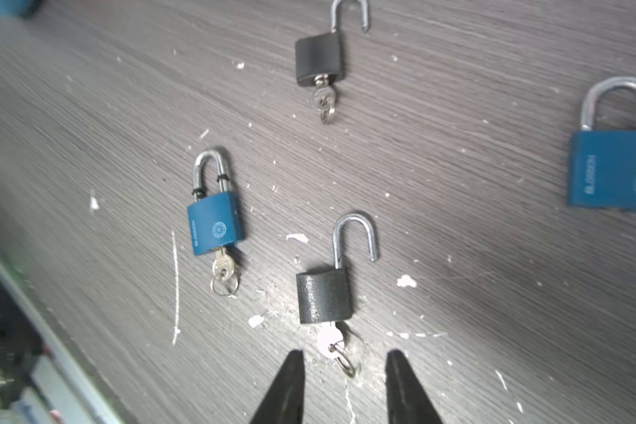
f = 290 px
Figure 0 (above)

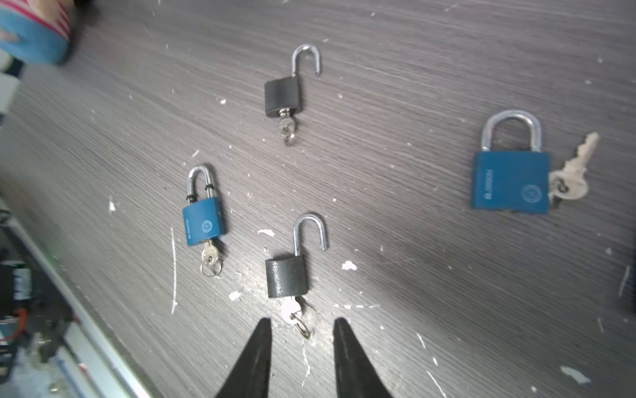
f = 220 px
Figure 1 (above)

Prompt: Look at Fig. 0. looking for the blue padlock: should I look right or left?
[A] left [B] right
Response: [B]

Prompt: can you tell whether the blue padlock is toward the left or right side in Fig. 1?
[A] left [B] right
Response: [B]

